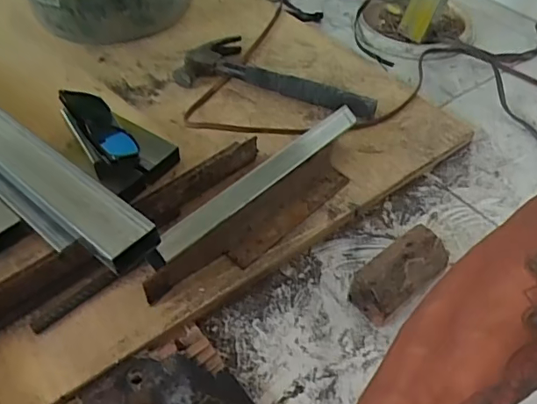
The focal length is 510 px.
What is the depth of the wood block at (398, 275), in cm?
51.7
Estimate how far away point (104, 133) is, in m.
0.570
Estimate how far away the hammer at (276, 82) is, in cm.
72.8
